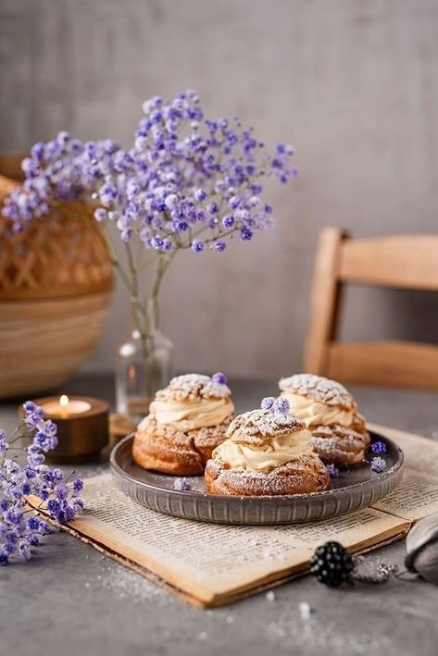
From where this photo was taken, how far away is the glass vase @ (x=142, y=372) (centimeters)?
=> 112.6 cm
Which of these two is further from the camera: the tealight candle @ (x=77, y=427), the golden brown pastry @ (x=266, y=457)?
=> the tealight candle
The point at (x=225, y=152) — depth (centimeters)?
=> 104.3 cm
Which lies at the greater depth: the dark gray plate @ (x=255, y=507) or the point at (x=401, y=102)?
=> the point at (x=401, y=102)
